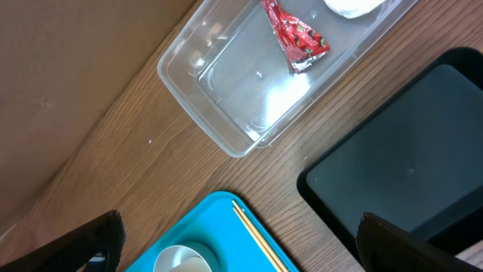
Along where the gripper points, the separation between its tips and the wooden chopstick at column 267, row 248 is 216 millimetres.
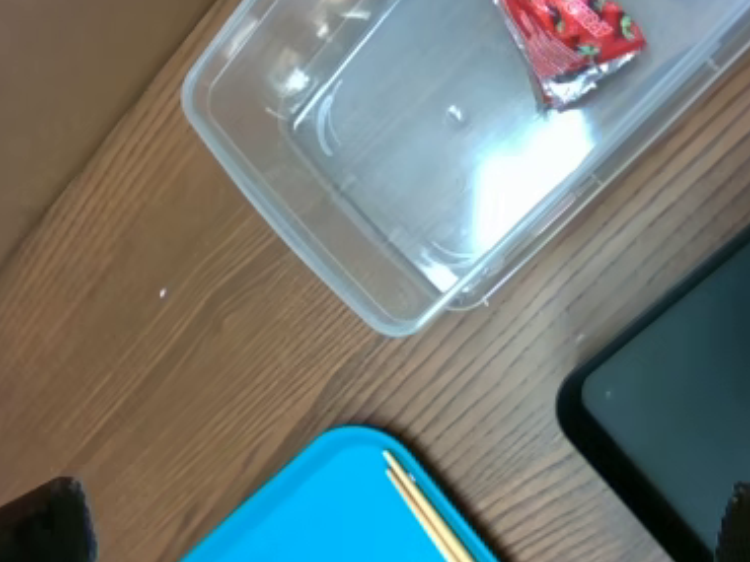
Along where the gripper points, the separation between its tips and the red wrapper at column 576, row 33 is 320 millimetres.
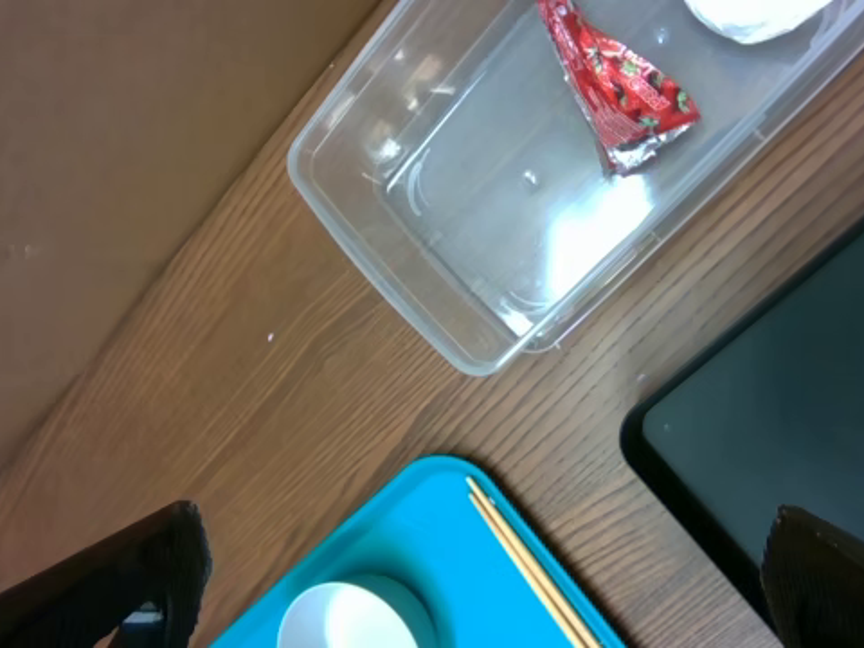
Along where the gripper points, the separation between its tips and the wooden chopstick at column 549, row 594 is 215 millimetres.
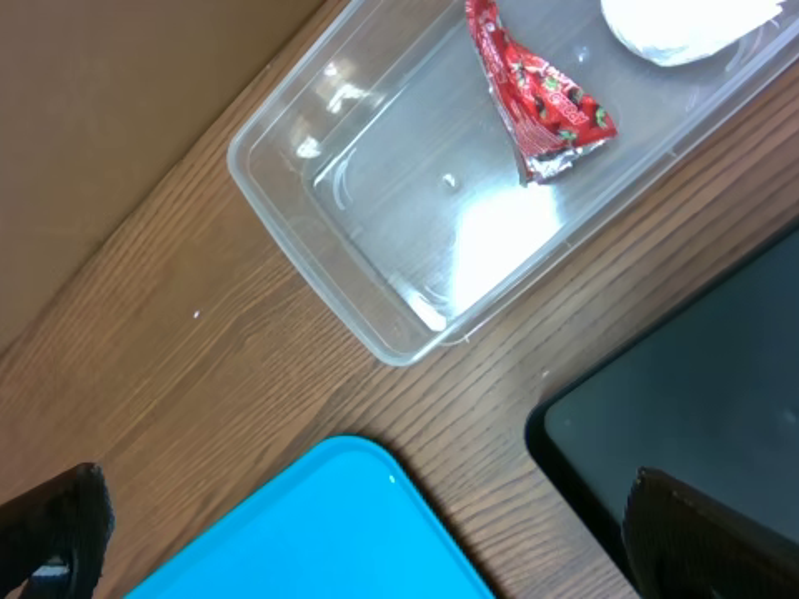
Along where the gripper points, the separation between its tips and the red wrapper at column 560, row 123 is 304 millimetres.
